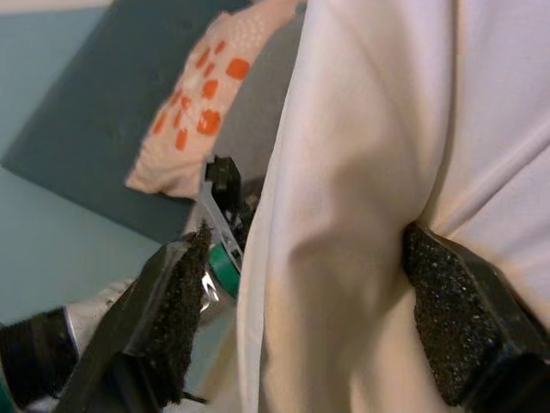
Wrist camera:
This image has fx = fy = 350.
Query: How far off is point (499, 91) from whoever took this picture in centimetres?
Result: 8.8
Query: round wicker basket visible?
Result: nope
